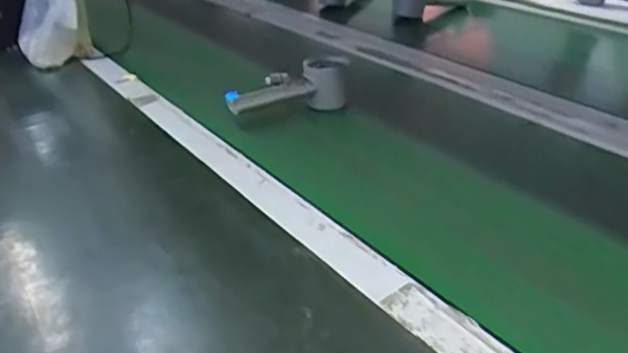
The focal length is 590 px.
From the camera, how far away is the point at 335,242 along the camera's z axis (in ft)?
1.637

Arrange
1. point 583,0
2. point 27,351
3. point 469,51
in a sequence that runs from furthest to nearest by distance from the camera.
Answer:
point 469,51, point 583,0, point 27,351

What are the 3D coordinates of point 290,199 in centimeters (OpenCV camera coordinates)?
(-2.2, 2.1, 55.1)

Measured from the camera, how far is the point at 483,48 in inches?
46.91

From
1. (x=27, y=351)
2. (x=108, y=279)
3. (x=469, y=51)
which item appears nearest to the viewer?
(x=27, y=351)

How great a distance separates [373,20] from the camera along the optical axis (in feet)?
4.124

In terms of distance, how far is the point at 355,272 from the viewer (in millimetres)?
463

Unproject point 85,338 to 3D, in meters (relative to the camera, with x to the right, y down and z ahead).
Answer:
(-0.161, 0.114, 0.415)

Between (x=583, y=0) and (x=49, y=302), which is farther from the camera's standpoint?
(x=583, y=0)

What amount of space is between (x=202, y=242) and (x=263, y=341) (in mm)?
116

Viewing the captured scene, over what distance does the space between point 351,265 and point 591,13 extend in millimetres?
889

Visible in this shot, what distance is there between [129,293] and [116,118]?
32.9 cm

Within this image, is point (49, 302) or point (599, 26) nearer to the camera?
point (49, 302)

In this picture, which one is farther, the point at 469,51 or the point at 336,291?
the point at 469,51

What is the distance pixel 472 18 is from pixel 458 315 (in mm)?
849

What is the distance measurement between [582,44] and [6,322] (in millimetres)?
1161

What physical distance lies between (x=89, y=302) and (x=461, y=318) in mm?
272

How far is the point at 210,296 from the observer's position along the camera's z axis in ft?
1.469

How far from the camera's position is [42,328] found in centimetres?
42.3

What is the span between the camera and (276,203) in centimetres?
55.3

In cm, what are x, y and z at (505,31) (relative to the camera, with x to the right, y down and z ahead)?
(38.3, -28.9, 117.6)

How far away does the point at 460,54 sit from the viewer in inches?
46.18

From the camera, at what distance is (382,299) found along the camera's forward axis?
17.17 inches
